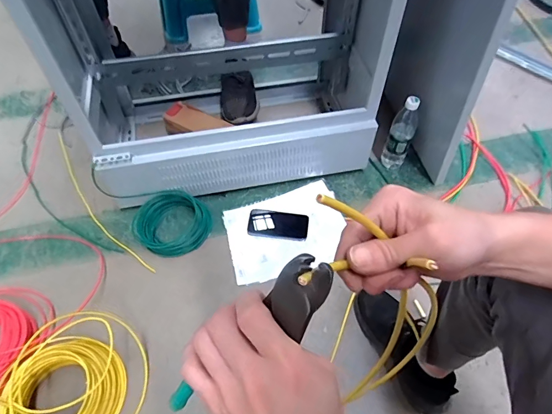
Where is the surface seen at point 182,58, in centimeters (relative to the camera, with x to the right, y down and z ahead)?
(-24.0, -37.9, 98.7)

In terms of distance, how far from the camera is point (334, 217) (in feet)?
3.352

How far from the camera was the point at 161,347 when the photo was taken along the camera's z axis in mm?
815

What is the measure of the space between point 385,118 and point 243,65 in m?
0.526

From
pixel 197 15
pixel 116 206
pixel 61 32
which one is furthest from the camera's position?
pixel 197 15

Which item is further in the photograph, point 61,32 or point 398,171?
point 398,171

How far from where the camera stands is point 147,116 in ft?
4.008

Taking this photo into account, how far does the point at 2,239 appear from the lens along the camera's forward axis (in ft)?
3.108

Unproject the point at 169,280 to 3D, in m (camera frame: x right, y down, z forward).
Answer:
(-0.257, 0.178, 0.909)

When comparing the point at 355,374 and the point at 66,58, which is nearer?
the point at 355,374

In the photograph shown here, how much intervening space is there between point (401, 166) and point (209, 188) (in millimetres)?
572

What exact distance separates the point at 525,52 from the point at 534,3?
1.091ft

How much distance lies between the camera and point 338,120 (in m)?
0.957

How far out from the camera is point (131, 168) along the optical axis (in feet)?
2.974

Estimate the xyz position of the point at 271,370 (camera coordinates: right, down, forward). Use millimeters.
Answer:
(-3, 98, 223)

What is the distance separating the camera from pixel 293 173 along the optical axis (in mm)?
1045

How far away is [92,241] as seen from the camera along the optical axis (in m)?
0.973

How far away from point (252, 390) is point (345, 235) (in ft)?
0.393

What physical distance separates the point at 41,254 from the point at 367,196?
886 mm

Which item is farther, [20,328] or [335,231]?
[335,231]

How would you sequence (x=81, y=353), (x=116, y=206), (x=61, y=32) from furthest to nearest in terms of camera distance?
(x=116, y=206)
(x=61, y=32)
(x=81, y=353)

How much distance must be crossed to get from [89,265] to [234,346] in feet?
2.701

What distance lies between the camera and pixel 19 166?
113.2cm
